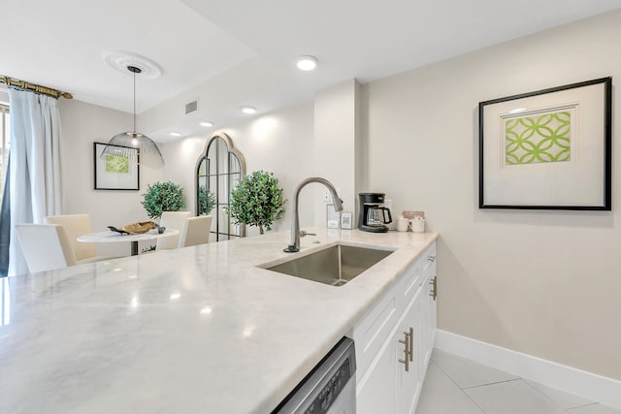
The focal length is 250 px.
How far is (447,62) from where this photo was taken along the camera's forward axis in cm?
194

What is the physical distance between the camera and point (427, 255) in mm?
1629

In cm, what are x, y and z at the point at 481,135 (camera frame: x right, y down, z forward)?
(121, -51, 177)

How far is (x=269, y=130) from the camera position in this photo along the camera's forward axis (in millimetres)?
3168

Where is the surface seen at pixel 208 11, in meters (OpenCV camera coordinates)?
(-0.58, -1.11, 1.43)

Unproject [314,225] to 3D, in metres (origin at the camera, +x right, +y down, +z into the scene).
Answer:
(0.04, 0.18, 2.47)

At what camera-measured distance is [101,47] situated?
236 cm

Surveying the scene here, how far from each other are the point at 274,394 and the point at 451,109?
2.18 metres

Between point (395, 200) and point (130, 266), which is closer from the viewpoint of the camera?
point (130, 266)

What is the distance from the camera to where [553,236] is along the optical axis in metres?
1.59

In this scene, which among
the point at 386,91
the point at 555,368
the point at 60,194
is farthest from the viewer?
the point at 60,194

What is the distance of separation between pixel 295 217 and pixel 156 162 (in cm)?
260

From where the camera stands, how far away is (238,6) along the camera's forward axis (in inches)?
55.3

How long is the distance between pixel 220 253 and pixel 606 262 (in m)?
2.19

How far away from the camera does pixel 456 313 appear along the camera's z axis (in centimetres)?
191

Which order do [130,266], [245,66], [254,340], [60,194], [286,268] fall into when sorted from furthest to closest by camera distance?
[60,194]
[245,66]
[286,268]
[130,266]
[254,340]

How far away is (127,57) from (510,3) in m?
3.14

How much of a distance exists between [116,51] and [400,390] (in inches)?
136

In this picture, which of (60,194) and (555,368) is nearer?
(555,368)

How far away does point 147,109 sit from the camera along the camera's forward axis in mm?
4004

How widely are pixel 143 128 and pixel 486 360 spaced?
5.20 metres

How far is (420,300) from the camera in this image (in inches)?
55.9

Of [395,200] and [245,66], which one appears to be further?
[245,66]
